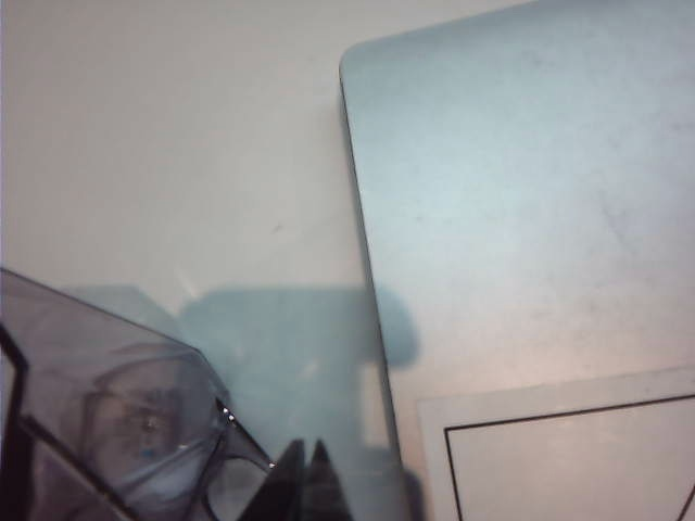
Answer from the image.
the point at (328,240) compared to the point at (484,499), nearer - the point at (484,499)
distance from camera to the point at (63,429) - 17.4cm
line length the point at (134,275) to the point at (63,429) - 6.2cm
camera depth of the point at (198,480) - 16.8cm
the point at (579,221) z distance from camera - 15.6cm
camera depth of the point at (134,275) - 20.2cm
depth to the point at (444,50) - 18.0cm
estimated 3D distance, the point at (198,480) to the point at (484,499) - 9.4cm
